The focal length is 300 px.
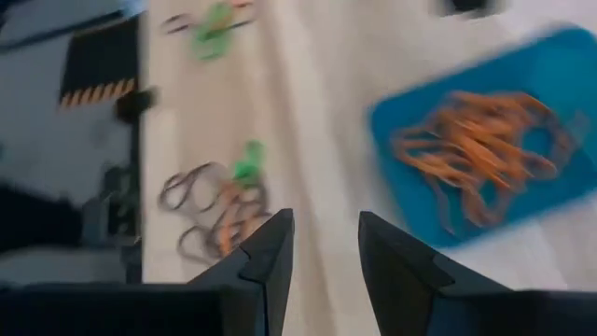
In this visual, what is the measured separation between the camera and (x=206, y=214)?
314 mm

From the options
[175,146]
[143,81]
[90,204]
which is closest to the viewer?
[90,204]

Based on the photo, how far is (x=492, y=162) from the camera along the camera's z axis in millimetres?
260

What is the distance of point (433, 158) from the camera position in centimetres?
27.5

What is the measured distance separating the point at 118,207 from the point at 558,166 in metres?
0.408

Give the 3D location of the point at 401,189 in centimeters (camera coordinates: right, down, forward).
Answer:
(9.5, 1.9, 28.3)

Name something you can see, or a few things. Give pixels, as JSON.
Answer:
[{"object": "orange bands", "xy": [480, 140]}]

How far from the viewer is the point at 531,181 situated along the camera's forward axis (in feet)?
0.861

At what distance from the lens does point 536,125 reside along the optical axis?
0.276m

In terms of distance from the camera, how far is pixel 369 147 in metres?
0.305

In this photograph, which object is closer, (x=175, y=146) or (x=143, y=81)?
(x=175, y=146)

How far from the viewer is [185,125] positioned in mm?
357

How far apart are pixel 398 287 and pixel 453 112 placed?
0.840ft

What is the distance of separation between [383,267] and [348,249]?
203 millimetres

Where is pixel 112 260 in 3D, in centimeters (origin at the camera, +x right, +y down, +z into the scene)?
(-19.9, 9.7, 31.9)

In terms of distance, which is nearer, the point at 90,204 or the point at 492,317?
the point at 492,317

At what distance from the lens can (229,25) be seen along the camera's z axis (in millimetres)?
393

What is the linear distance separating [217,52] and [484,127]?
1.023 feet
